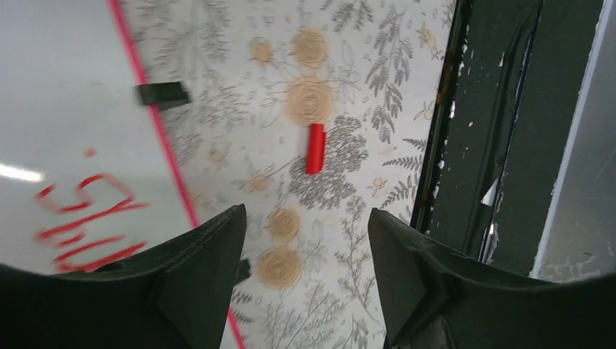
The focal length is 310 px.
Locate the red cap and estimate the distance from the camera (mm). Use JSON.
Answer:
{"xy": [314, 148], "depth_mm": 256}

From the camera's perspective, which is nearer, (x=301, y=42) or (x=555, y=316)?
(x=555, y=316)

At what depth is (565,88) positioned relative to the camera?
279 millimetres

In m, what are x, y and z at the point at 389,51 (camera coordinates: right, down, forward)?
(0.066, -0.104, 0.257)

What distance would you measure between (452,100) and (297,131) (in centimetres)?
13.8

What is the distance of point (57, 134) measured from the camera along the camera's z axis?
172 millimetres

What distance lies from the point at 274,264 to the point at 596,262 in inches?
13.06

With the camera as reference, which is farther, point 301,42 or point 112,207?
point 301,42

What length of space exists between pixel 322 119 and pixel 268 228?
0.104 metres

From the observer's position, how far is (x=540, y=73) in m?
0.273

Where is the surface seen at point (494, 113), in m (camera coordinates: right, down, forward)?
(0.165, -0.058, 0.277)

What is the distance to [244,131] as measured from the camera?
25.4 centimetres

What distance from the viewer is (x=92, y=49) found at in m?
0.189

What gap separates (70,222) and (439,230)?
284 millimetres

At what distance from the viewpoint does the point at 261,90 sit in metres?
0.250

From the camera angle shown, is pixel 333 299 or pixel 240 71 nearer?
pixel 240 71

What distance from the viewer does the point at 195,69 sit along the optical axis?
0.789ft

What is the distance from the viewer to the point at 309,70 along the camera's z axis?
251 mm
